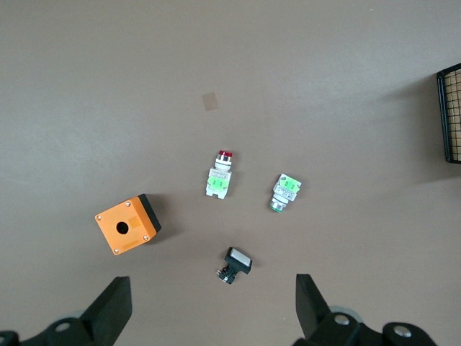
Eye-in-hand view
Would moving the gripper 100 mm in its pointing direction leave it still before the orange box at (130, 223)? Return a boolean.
True

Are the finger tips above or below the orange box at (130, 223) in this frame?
In the frame, the finger tips are below the orange box at (130, 223).

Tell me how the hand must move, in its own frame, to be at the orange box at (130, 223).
Shift 161 mm left, 44 mm down and 299 mm forward.

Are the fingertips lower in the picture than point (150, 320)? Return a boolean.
False.

